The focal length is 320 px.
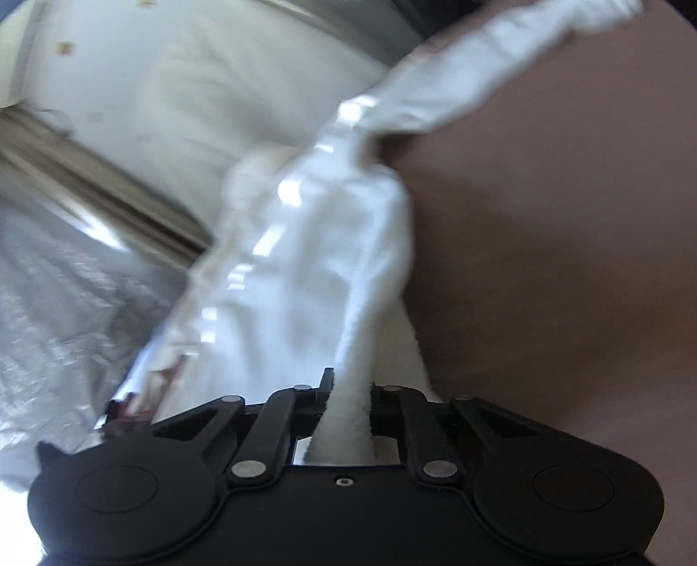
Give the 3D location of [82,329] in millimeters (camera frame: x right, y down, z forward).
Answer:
(-1032, 93, 965)

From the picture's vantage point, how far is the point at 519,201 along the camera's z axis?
0.587ft

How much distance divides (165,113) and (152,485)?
43.79 inches

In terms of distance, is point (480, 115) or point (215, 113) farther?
point (215, 113)

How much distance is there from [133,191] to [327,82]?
3.094 feet

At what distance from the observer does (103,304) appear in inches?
43.31

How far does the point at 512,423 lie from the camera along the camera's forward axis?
75 mm

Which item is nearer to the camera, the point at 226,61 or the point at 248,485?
the point at 248,485

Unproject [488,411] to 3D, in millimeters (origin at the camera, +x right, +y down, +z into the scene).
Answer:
(40, 30, 84)

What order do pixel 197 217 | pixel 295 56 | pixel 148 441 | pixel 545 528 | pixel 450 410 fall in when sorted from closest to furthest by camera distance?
pixel 545 528 < pixel 148 441 < pixel 450 410 < pixel 295 56 < pixel 197 217

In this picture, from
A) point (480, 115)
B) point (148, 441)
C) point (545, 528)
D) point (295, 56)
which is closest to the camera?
point (545, 528)

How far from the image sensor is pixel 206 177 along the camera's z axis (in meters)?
0.947

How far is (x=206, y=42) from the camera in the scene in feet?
2.093

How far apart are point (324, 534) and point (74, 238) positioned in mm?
1643

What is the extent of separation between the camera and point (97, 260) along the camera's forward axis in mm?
1153

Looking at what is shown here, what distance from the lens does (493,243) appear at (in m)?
0.184

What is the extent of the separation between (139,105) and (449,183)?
1.100 metres

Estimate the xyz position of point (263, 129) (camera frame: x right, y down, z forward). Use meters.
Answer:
(-0.241, -0.506, 0.824)

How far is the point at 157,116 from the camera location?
0.792 m

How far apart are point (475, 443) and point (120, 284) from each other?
1.557 metres

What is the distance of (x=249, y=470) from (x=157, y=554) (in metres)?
0.027

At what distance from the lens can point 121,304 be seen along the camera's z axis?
1.178 meters

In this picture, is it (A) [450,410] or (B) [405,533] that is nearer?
(B) [405,533]
